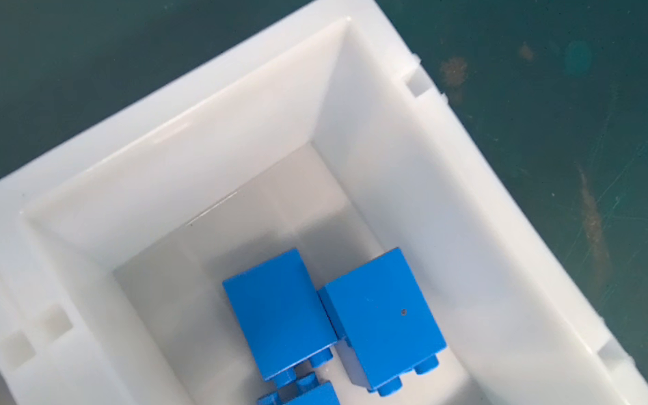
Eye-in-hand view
pixel x=44, y=272 depth: 10.5 centimeters
more distant: pixel x=122, y=34 or pixel x=405, y=315: pixel x=122, y=34
Euclidean pixel x=182, y=48–pixel x=44, y=272: 13.0 centimeters
sensor-to-pixel x=182, y=48 distance: 20.9 centimeters
Euclidean pixel x=355, y=308–pixel x=122, y=34: 15.1 centimeters
depth at pixel x=532, y=98: 23.1 centimeters
